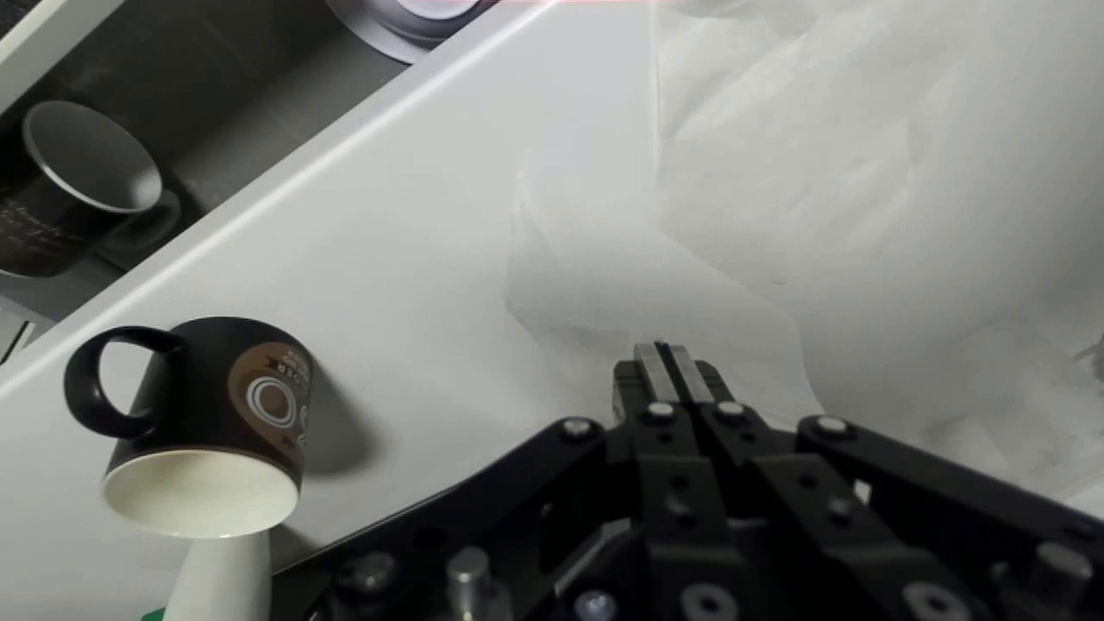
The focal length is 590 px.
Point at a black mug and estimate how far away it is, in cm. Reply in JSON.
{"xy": [208, 405], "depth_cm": 28.8}
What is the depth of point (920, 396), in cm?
53.6
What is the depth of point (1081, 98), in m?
0.33
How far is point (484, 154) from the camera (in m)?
0.29
